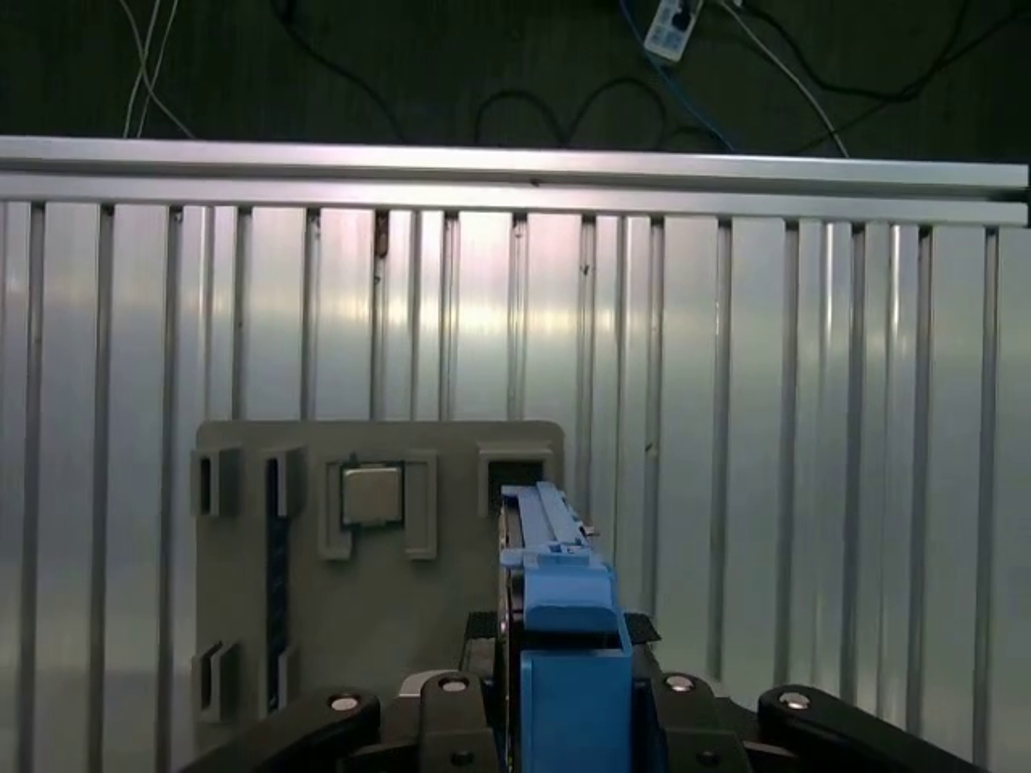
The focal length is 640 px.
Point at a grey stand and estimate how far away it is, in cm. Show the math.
Pixel: (379, 566)
Edges: (377, 422), (381, 692)
Size in the image = sqrt((381 - 377)^2 + (692 - 422)^2) = 270 px
Real size: about 15.4 cm
Distance = focal length * real size / size in the image = 640 * 15.4 / 270 = 36.5 cm
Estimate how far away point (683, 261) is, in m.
0.371
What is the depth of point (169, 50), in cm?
119.7
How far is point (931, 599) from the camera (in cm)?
37.0
